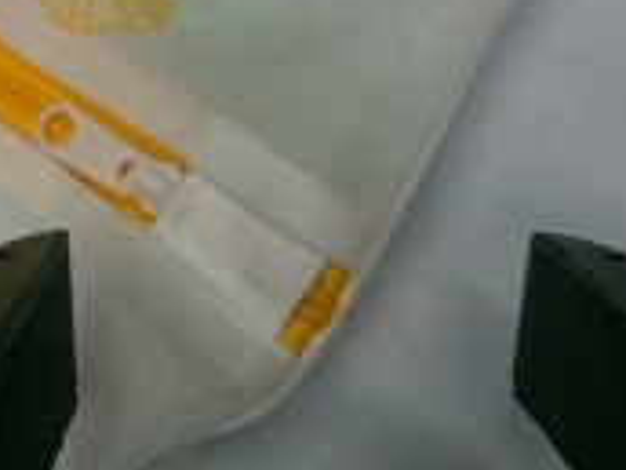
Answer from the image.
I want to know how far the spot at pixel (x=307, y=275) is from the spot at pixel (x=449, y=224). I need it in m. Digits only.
0.032
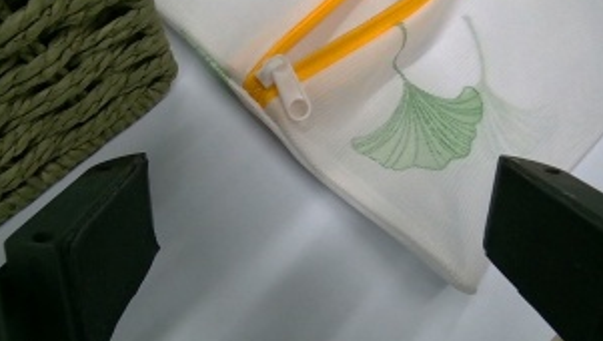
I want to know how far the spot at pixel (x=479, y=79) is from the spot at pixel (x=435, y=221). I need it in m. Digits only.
0.059
